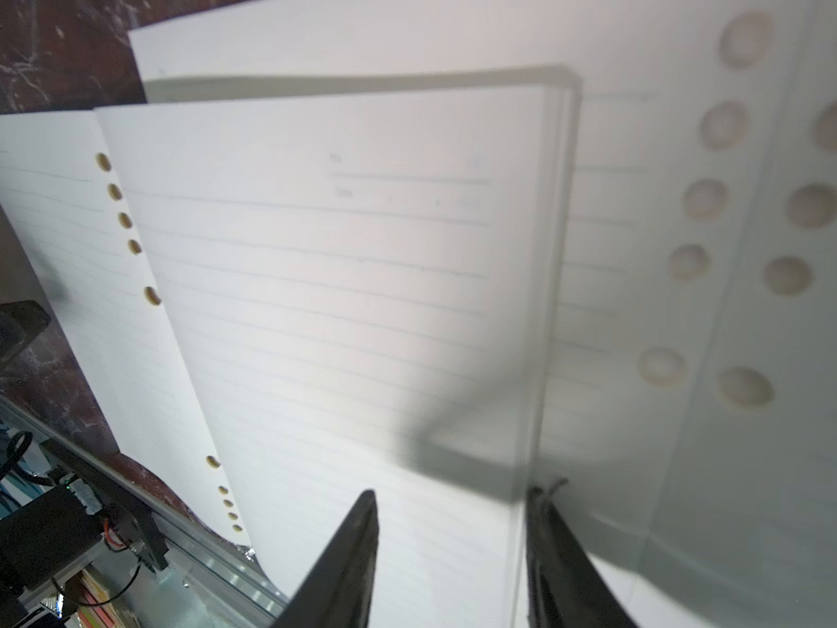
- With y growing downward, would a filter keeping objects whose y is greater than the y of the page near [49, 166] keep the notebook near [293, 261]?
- Yes
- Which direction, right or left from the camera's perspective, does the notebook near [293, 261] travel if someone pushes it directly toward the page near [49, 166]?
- Left
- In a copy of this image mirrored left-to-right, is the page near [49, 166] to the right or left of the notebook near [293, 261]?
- Right
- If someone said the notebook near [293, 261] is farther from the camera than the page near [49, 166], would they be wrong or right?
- Wrong
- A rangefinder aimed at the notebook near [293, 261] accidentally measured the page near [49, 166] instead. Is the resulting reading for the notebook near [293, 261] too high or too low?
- Too high
